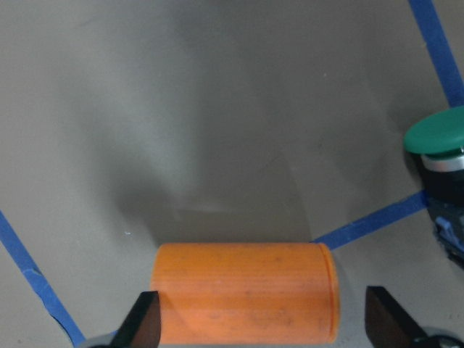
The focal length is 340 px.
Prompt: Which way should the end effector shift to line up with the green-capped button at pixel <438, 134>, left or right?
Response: Right

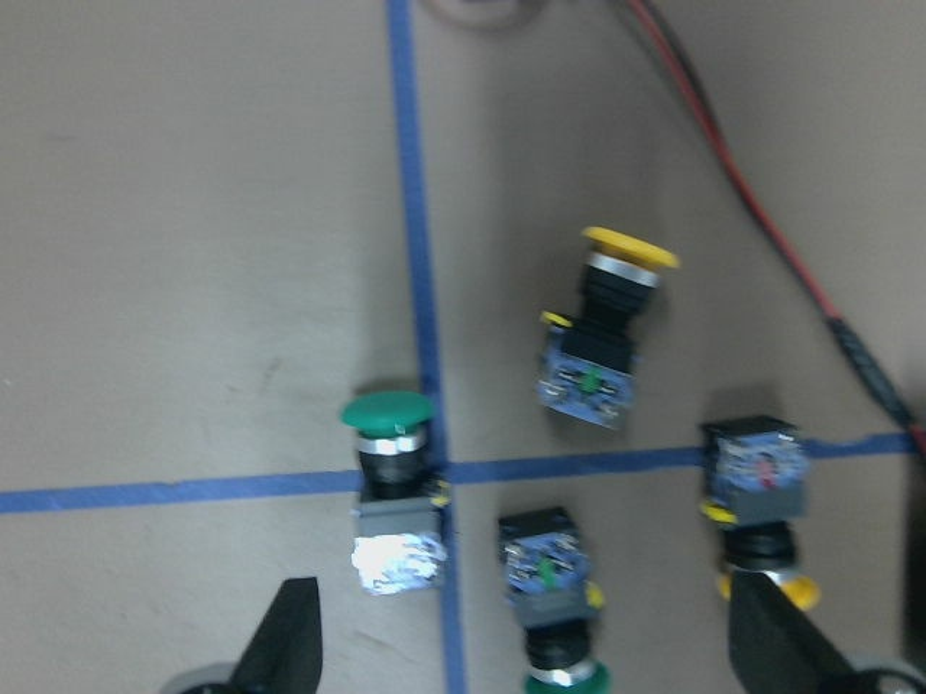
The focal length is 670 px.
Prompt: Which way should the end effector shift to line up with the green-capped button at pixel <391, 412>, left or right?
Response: Left

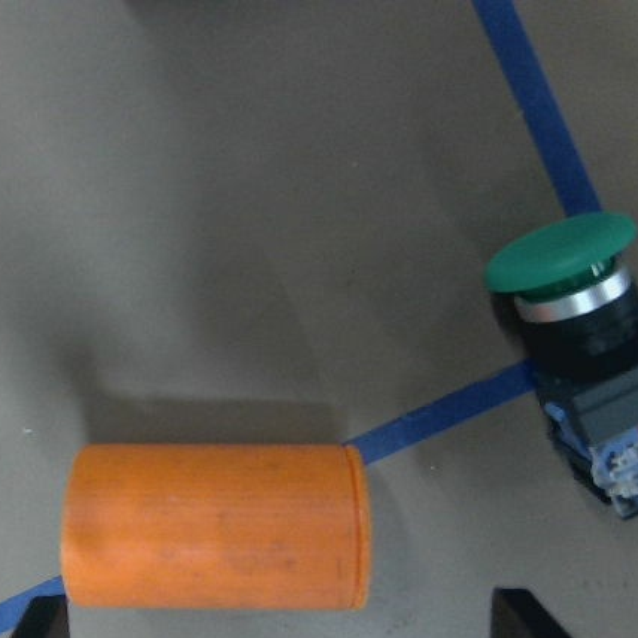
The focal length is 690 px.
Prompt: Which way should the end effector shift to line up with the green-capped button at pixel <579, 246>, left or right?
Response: Right

